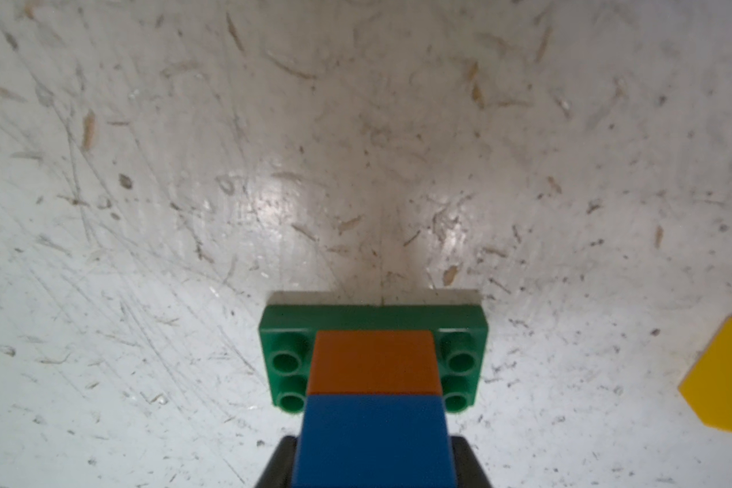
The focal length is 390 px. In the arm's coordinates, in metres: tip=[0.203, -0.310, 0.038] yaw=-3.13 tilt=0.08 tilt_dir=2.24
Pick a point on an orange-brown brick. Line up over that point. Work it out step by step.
Orange-brown brick: at (362, 362)
Going straight down, the gripper lands at: (374, 456)
Offset right in the picture ≈ -0.003 m
Offset up in the picture ≈ 0.021 m
Picture right, in the arm's axes = (cos(yaw), sin(yaw)) = (cos(-3.13), sin(-3.13)) = (-1.000, -0.012)
Picture up, in the arm's axes = (-sin(yaw), cos(yaw)) = (0.012, -1.000)
Move = offset right × picture right + offset up × picture up = -0.003 × (-1.000, -0.012) + 0.021 × (0.012, -1.000) = (0.003, -0.021) m
Target = tip + move = (0.203, -0.310) + (0.003, -0.021) = (0.206, -0.331) m
Distance to move = √(0.003² + (-0.021)²) = 0.021 m
Lined up to begin with (within 0.02 m)? 0.021 ≥ 0.02, so no
